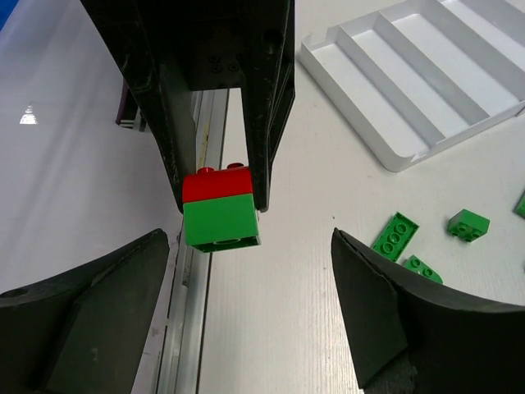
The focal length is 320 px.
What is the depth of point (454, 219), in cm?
39.3
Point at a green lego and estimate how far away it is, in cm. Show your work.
Position in the image: (399, 230)
Endpoints: (384, 229), (407, 245)
Size in the image = sqrt((407 - 384)^2 + (245 - 229)^2) = 28 px
Real size: about 3.2 cm
Depth = focal length * real size / size in the image = 320 * 3.2 / 28 = 36.6 cm
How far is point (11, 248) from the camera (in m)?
0.39
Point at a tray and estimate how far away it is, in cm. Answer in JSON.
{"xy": [422, 74], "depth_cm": 51.7}
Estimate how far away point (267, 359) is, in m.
0.34
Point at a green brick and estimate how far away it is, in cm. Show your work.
Position in the image: (217, 223)
Endpoints: (185, 229), (256, 219)
Size in the image = sqrt((256 - 185)^2 + (229 - 219)^2) = 72 px
Real size: about 3.2 cm
Depth = focal length * real size / size in the image = 320 * 3.2 / 72 = 14.2 cm
